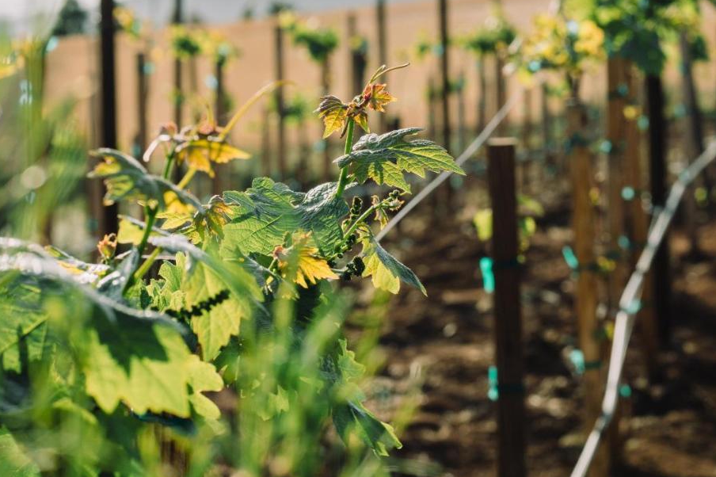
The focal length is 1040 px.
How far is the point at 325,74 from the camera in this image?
12.2 m

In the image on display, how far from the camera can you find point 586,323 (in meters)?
3.76

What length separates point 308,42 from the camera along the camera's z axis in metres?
12.0

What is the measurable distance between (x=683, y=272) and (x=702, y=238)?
83 cm

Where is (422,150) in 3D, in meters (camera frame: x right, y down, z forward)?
(0.06, -0.09, 1.02)

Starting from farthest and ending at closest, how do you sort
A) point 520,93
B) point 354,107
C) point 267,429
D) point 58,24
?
point 520,93, point 354,107, point 267,429, point 58,24

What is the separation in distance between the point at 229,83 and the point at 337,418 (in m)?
40.0

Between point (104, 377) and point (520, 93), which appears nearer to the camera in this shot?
point (104, 377)

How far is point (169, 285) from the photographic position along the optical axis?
91 cm

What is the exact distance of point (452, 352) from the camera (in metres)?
5.71

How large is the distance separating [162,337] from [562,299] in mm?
5908

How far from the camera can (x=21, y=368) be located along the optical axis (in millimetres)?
690

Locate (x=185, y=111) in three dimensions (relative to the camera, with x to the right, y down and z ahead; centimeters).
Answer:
(-182, -134, 1101)

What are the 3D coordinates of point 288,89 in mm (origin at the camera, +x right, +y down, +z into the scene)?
(-920, -1982, 13801)

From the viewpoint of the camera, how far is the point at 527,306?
248 inches

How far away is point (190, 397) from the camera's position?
80 centimetres

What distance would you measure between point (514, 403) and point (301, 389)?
179 cm

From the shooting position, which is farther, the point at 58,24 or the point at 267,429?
the point at 267,429

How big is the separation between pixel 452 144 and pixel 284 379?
1058 cm

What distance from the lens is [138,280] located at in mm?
820

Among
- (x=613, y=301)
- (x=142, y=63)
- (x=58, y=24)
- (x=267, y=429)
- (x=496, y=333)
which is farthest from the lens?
(x=142, y=63)

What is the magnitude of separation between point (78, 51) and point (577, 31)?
3895cm

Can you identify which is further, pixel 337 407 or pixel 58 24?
pixel 337 407
